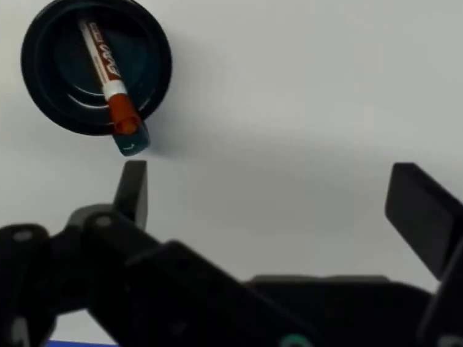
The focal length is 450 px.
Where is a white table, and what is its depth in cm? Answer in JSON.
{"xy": [306, 90], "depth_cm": 43.4}
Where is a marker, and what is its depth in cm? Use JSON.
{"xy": [105, 60], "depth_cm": 33.6}
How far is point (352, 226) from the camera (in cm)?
48.6
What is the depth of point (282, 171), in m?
0.456
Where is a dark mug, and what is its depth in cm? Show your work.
Location: (30, 84)
Edges: (21, 63), (171, 63)
Size in pixels = 171 - 21 = 150 px
Real size ~ 10.4 cm
Depth = focal length * real size / size in pixels = 450 * 10.4 / 150 = 31.2 cm
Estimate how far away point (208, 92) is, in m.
0.422
